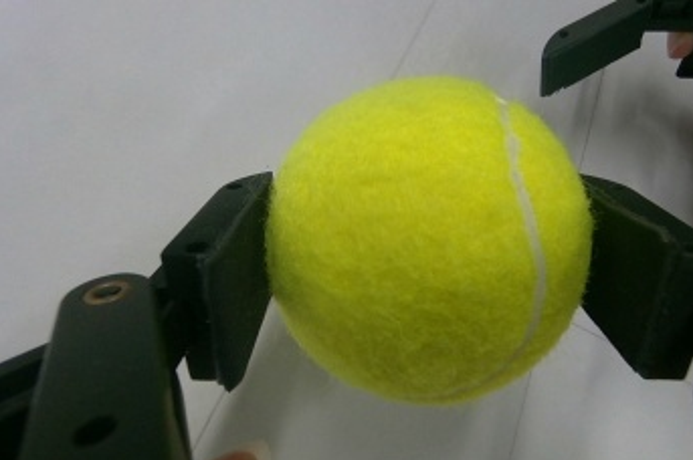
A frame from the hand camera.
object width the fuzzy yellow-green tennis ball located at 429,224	2.6 in
